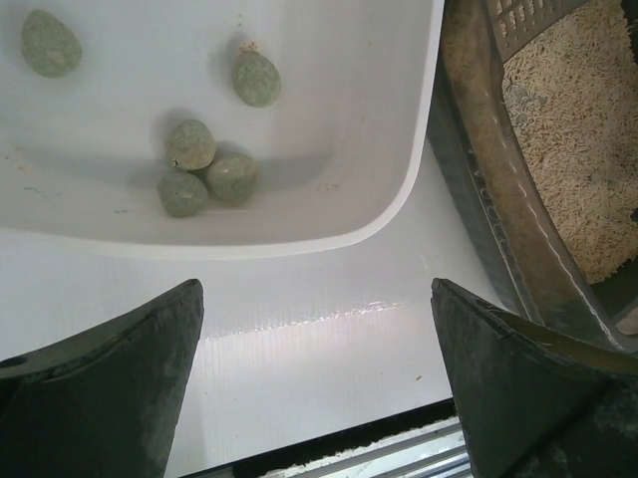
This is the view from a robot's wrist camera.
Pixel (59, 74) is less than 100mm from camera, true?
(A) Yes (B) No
(B) No
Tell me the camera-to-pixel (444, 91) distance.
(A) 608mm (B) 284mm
(B) 284mm
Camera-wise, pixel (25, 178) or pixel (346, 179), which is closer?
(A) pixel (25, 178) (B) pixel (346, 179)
(A) pixel (25, 178)
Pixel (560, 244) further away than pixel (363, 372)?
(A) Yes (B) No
(B) No
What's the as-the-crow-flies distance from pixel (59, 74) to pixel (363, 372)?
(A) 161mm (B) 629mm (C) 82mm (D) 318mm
(D) 318mm
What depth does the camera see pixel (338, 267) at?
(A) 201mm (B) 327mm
(B) 327mm
